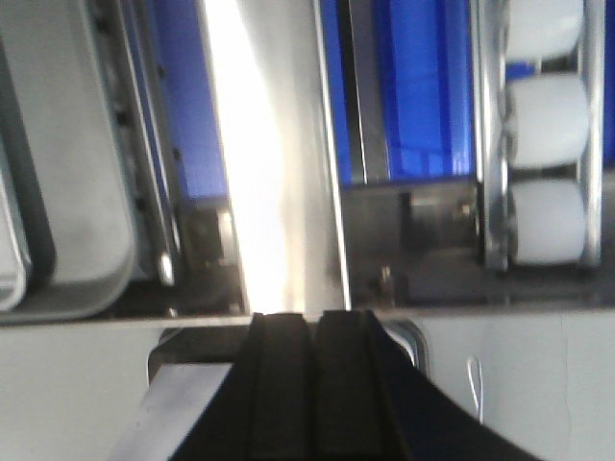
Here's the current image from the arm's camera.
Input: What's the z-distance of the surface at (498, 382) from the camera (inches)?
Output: 35.6 in
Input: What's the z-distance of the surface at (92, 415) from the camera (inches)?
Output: 39.8 in
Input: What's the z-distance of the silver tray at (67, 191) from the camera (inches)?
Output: 8.6 in
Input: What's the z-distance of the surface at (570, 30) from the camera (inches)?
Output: 7.3 in
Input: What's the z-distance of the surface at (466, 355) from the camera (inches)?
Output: 35.5 in
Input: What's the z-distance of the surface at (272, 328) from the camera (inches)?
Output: 4.2 in
